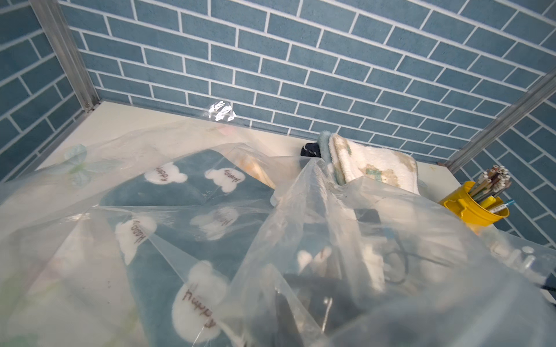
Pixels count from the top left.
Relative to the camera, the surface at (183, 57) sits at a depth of 463 millimetres.
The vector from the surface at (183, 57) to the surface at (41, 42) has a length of 260 millimetres.
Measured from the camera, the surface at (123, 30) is 422 millimetres away.
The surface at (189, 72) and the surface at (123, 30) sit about 141 millimetres from each other.
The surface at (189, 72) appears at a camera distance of 485 millimetres.
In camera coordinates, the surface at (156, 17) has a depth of 408 millimetres.
